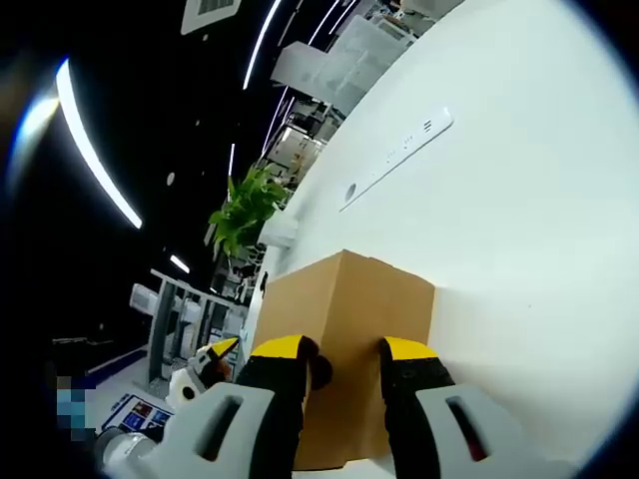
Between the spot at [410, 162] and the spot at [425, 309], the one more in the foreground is the spot at [425, 309].
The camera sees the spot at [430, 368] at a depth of 7.4 centimeters.
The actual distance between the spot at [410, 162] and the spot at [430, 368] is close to 26.5 centimeters.
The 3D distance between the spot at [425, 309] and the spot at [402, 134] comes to 29.2 centimeters.
